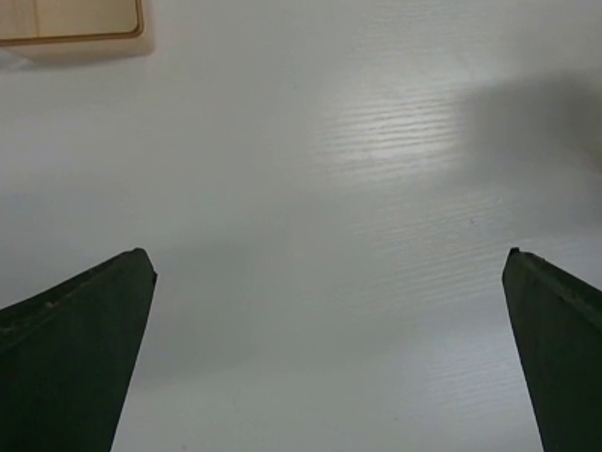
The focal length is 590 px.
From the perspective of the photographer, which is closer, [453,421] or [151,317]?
[151,317]

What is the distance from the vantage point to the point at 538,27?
0.381 metres

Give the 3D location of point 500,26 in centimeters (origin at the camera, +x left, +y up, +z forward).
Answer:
(-13.4, 13.4, 37.9)

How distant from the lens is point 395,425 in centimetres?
39.8

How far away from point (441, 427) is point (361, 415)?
0.186 feet

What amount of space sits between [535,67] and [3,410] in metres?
0.380

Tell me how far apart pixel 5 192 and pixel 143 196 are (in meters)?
0.079

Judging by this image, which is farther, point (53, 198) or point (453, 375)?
point (453, 375)

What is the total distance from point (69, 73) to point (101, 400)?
11.12 inches

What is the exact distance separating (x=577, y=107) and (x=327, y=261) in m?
0.202

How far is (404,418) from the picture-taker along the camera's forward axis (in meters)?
0.398

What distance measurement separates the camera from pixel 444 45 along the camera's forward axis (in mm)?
377

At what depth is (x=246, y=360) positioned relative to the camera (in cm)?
38.5

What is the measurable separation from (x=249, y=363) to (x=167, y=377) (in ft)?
0.166

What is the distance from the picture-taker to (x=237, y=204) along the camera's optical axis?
14.76 inches

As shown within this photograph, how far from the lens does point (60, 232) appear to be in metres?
0.367

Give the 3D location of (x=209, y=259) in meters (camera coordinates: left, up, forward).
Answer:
(0.056, -0.021, 0.377)

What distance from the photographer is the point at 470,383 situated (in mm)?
400

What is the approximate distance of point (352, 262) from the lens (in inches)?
15.15

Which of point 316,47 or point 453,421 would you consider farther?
point 453,421

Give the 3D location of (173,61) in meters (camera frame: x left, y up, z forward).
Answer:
(0.077, 0.101, 0.363)
